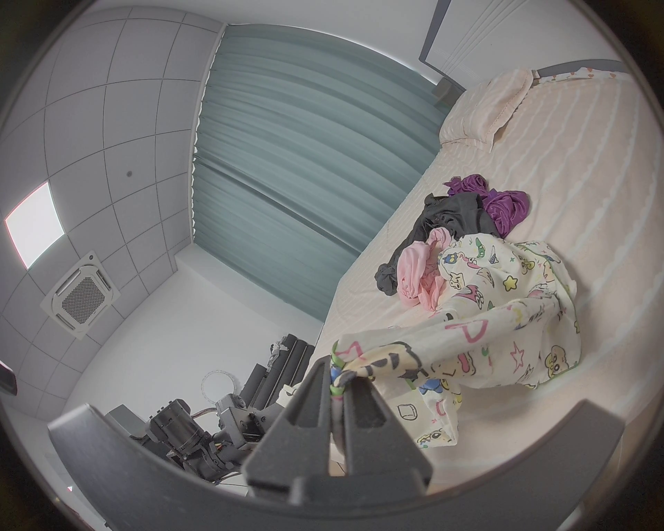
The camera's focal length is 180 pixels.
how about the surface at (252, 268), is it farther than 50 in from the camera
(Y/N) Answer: Y.
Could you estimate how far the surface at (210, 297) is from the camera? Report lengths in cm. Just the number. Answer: 274.0
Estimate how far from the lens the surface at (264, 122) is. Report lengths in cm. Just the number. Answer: 141.3
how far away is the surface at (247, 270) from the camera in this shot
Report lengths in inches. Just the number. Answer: 110.4
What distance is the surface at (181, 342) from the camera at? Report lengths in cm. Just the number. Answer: 208.6
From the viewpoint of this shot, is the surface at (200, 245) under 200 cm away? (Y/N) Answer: N.
